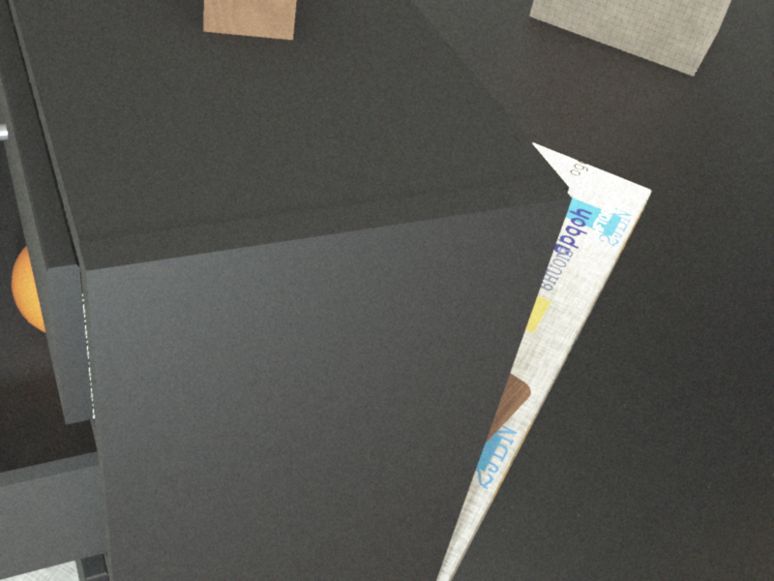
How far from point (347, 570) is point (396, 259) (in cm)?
25.3

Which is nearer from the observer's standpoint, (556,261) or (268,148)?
(268,148)

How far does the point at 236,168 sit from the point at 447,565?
1.277 ft

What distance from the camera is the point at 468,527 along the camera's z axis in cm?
70.0

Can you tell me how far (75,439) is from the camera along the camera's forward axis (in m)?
0.55

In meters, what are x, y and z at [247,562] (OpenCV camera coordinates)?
(-0.076, 0.148, 0.514)

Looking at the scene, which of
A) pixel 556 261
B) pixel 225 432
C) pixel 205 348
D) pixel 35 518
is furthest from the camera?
pixel 556 261

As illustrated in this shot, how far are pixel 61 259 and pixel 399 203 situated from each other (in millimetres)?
135

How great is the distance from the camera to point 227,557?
0.50m

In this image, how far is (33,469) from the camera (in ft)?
1.45

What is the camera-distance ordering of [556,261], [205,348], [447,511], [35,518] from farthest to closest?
[556,261] → [447,511] → [35,518] → [205,348]

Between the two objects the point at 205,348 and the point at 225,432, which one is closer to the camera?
the point at 205,348

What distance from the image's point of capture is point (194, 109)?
0.42 metres

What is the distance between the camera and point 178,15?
478mm

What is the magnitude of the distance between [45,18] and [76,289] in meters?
0.16

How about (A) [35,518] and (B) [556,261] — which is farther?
(B) [556,261]

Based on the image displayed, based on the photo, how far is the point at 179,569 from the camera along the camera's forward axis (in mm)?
493

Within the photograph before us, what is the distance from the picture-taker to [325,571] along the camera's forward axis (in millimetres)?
557

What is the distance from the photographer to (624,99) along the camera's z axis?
2795 millimetres

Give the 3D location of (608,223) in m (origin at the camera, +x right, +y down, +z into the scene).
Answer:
(0.235, -0.072, 1.005)

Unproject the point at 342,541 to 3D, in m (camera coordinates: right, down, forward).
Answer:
(-0.025, 0.144, 0.541)

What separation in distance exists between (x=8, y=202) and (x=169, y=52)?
0.978ft

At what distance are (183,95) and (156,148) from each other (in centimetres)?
4.3
